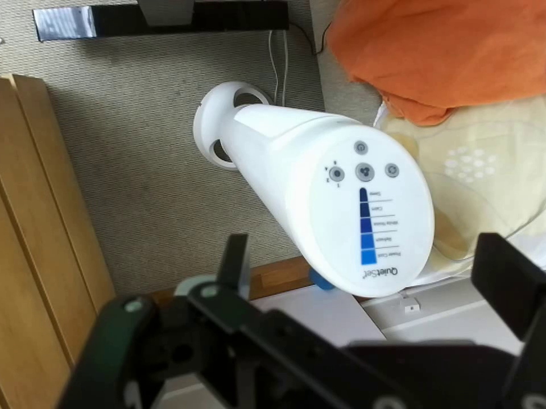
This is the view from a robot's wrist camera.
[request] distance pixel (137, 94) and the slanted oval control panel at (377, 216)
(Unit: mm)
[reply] About 1033 mm.
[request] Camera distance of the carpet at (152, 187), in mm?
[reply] Roughly 1266 mm from the viewpoint.
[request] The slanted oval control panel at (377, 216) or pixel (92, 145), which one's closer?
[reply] The slanted oval control panel at (377, 216).
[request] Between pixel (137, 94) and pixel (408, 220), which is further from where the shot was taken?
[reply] Pixel (137, 94), by depth.
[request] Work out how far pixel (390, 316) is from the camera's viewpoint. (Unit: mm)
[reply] Its depth is about 1327 mm.
